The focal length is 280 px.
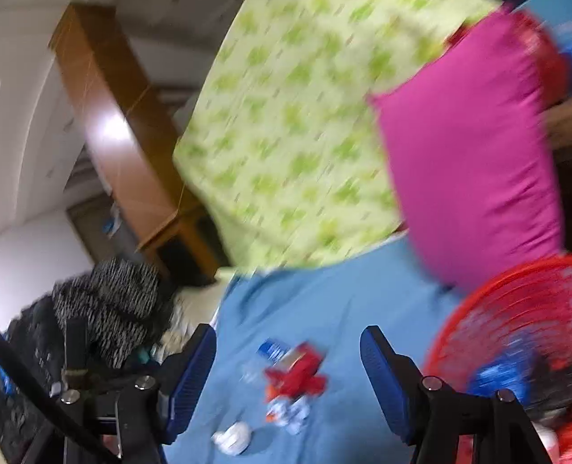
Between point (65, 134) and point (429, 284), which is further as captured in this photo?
point (65, 134)

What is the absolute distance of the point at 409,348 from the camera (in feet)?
1.184

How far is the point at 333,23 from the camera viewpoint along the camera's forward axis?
665 millimetres

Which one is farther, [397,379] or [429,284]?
[429,284]

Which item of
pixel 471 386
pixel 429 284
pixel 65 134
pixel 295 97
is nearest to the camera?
pixel 471 386

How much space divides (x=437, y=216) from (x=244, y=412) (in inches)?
18.56

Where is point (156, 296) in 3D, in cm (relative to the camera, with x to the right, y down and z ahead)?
(-58.3, 28.2, 111.0)

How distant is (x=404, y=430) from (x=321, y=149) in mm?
1076

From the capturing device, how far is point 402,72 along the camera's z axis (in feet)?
1.774

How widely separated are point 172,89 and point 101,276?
3281 mm

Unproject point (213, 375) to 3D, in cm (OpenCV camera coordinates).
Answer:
(-18.7, 36.4, 61.2)

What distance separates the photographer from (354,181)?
0.995 m

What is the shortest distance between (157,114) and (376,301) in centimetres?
147.9

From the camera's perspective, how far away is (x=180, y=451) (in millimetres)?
381

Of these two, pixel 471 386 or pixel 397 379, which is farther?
pixel 471 386

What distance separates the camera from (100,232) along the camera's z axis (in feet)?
13.365

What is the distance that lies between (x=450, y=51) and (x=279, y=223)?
91.1 centimetres

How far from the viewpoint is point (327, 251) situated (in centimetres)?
98.9

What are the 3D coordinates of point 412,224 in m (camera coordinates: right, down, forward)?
(0.222, -0.016, 0.450)

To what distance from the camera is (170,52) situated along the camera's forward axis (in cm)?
250.3

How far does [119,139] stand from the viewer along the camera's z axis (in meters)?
1.182

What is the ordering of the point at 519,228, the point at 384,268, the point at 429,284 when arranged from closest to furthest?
the point at 519,228 → the point at 429,284 → the point at 384,268

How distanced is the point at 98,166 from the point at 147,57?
1.899m
